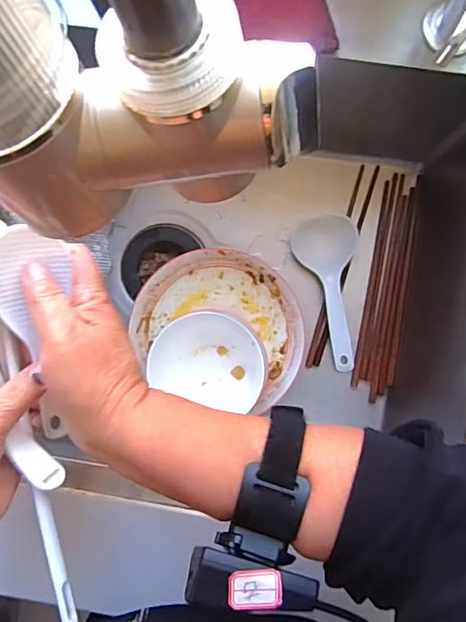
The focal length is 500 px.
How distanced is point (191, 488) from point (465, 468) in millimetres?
142

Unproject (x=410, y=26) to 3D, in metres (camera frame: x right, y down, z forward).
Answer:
(0.146, -0.234, 0.406)

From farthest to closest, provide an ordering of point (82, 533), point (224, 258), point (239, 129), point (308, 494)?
point (224, 258) → point (82, 533) → point (308, 494) → point (239, 129)

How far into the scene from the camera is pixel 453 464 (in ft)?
0.825

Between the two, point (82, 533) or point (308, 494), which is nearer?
point (308, 494)

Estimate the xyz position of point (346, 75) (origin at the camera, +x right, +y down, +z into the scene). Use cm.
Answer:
(13.0, -26.9, 56.7)

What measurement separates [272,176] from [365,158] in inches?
4.46

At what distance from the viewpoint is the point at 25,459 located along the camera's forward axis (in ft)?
0.995

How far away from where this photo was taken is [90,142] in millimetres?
174

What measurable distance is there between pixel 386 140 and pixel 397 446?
0.433 metres

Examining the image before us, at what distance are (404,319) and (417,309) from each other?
2.0cm

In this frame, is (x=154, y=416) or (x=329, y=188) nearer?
(x=154, y=416)

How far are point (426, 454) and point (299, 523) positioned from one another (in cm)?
7.5

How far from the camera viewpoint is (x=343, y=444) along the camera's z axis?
273mm

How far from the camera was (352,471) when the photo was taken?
260 millimetres

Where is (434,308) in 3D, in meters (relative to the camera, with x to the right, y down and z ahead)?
(0.225, -0.003, 0.554)

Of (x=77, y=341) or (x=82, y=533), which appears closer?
(x=77, y=341)

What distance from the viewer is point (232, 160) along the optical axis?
0.584 feet

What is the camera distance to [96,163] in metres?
0.180

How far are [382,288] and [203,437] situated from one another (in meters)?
0.385

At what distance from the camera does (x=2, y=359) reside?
0.325m

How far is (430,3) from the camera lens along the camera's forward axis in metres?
0.392

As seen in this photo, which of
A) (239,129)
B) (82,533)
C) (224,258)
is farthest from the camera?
(224,258)
